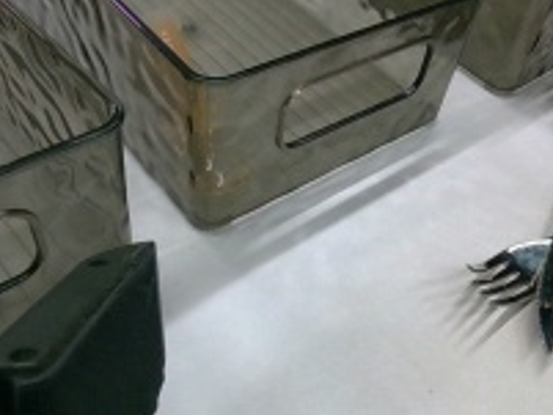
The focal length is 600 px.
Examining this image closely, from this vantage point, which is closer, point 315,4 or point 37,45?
point 37,45

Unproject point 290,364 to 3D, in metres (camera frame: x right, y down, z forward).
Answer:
(0.005, 0.056, 0.213)

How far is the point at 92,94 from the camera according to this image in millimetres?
189

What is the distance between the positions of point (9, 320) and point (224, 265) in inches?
3.09

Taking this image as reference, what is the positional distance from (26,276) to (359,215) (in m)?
0.137

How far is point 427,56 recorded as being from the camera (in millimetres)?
264

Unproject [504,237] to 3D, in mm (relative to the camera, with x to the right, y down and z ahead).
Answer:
(104, 14, 264)

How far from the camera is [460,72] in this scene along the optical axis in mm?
350

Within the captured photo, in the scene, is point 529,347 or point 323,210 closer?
point 529,347

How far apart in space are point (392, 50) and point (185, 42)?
0.446ft

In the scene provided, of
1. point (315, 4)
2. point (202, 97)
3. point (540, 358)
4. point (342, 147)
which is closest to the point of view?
point (202, 97)

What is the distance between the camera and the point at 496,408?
20.7 centimetres

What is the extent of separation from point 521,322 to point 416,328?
0.148ft

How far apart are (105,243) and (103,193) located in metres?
0.025

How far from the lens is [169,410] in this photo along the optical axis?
19.8 centimetres

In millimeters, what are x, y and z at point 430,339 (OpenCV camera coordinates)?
(60, 51, 224)

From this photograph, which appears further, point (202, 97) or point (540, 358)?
point (540, 358)

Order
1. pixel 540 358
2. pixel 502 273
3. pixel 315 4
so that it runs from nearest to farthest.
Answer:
1. pixel 540 358
2. pixel 502 273
3. pixel 315 4

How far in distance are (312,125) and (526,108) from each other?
0.130 metres

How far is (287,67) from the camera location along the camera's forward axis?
0.208 metres

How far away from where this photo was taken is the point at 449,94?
33.3 centimetres

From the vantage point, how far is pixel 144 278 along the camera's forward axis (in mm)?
90

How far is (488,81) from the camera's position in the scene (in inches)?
13.33
